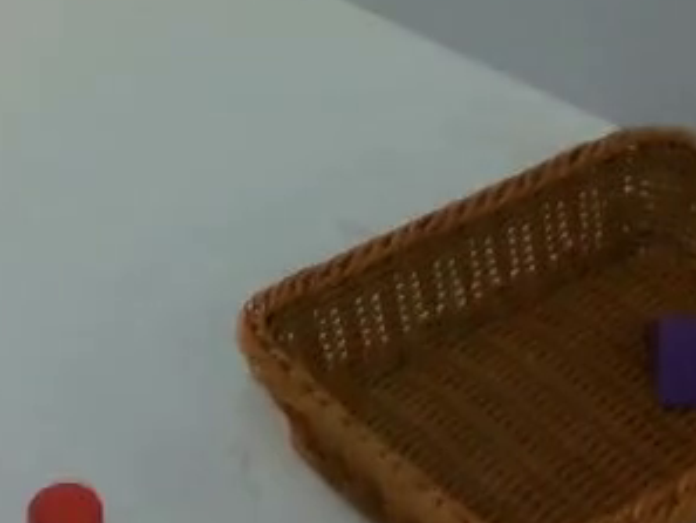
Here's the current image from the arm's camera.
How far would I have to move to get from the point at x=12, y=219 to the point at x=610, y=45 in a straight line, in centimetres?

approximately 36.6 centimetres

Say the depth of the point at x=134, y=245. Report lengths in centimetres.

approximately 77.4 centimetres

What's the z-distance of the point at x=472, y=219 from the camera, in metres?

approximately 0.710 metres

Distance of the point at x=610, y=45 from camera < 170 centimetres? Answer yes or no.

yes

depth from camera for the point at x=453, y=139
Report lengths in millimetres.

approximately 878 millimetres

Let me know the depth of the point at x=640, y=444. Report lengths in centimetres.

approximately 66.5 centimetres

